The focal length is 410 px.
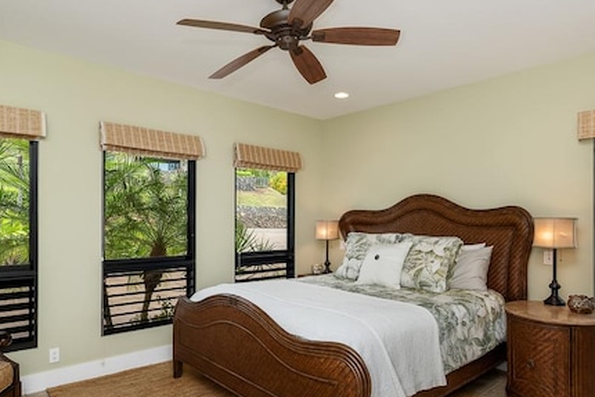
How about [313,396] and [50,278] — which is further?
[50,278]

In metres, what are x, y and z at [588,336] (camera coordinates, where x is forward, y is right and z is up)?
(2.55, 1.87, -0.89)

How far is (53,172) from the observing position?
334 centimetres

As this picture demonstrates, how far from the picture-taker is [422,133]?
4.32 meters

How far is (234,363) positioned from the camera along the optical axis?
2726 millimetres

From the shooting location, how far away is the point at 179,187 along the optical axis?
4092mm

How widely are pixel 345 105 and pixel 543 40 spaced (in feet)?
6.92

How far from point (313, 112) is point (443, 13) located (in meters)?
2.51

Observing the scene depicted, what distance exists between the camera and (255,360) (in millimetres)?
2535

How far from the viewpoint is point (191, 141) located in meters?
4.05

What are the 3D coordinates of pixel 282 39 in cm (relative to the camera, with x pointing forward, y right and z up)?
(233, -8, 87)

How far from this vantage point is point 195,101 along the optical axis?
13.8 feet

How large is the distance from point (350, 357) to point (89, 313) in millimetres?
2525

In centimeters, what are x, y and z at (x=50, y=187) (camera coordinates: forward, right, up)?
(332, -196, 8)

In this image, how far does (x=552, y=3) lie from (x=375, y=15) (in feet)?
3.44

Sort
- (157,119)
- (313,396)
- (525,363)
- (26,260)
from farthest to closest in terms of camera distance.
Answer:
(157,119), (26,260), (525,363), (313,396)

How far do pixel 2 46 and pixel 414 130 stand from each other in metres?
3.67

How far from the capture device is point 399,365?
222 cm

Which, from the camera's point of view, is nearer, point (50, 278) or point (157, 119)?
point (50, 278)

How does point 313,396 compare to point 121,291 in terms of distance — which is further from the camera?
point 121,291

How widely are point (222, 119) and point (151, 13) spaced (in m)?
1.69

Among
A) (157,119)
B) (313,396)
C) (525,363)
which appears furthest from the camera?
(157,119)

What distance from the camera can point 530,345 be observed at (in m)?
2.71
